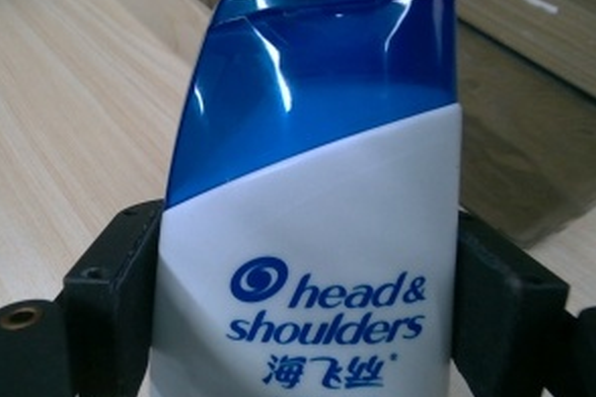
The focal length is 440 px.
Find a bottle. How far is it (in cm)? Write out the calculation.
Location: (307, 264)
Edge pixels: (167, 201), (455, 216)
Apparent span = √((455 - 167)² + (216 - 201)²) = 288 px
Real span ≈ 5.1 cm
Distance = focal length × real span / apparent span = 440 × 5.1 / 288 = 7.8 cm
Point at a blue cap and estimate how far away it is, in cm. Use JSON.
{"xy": [325, 63], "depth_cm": 7.4}
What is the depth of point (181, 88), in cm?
22.1
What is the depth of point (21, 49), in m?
0.249
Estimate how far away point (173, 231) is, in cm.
8.1
